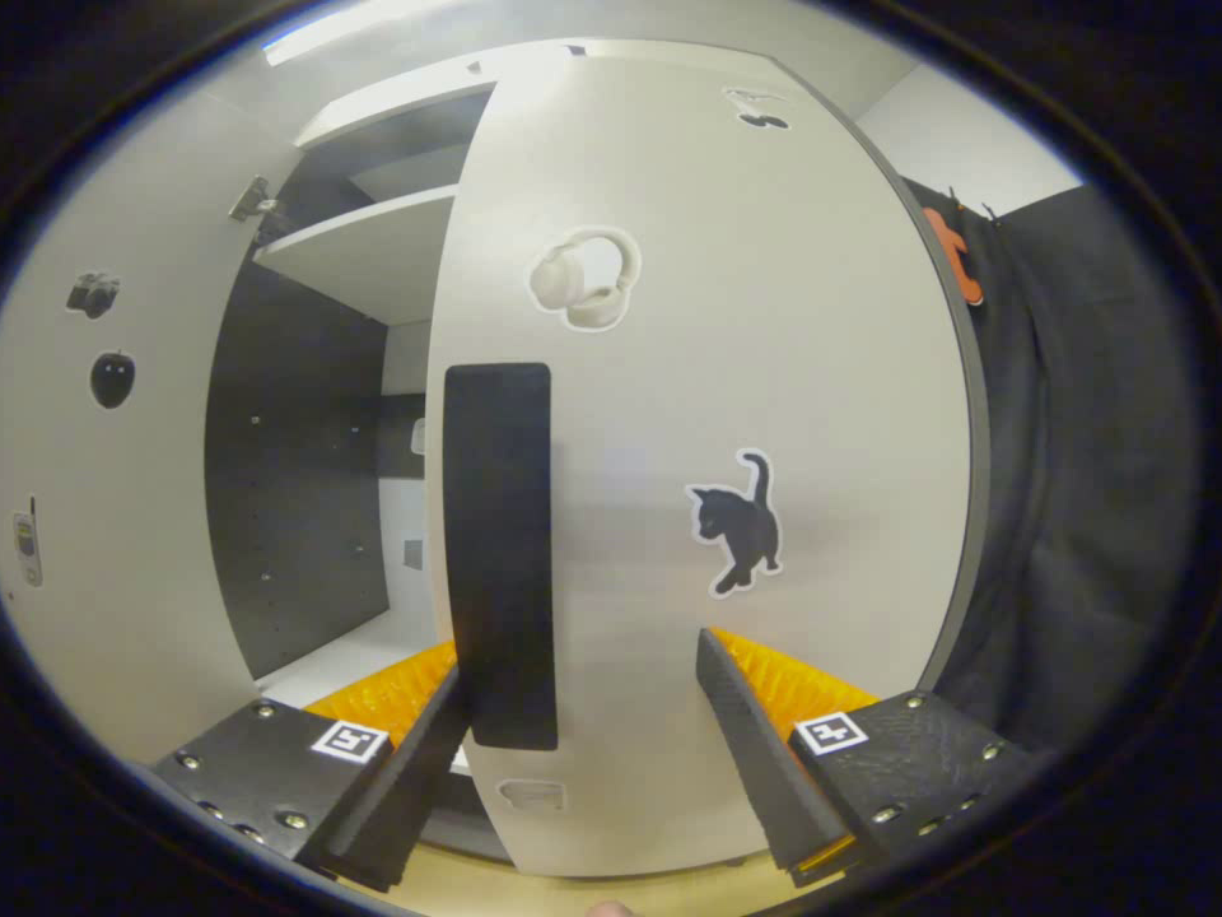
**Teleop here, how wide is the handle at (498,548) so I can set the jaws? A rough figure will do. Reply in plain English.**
That'd be about 3 centimetres.

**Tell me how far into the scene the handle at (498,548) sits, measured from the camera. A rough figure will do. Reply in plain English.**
Close to 12 centimetres.

